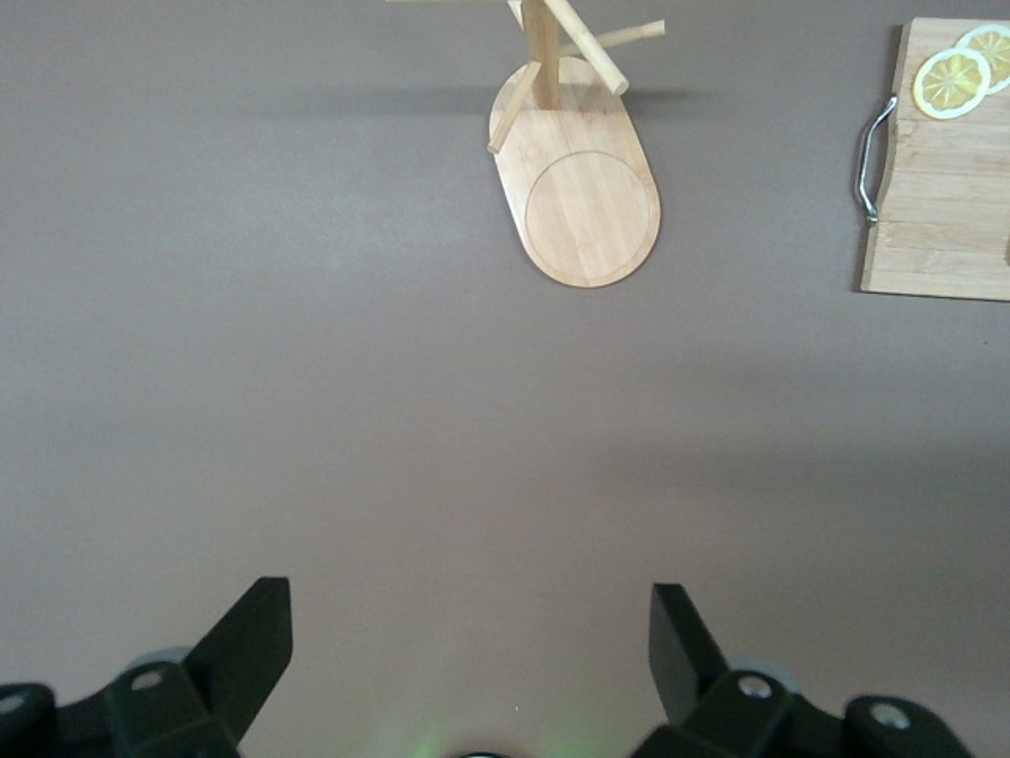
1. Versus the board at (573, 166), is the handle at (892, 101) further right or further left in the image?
right
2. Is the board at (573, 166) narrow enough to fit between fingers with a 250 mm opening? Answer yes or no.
yes
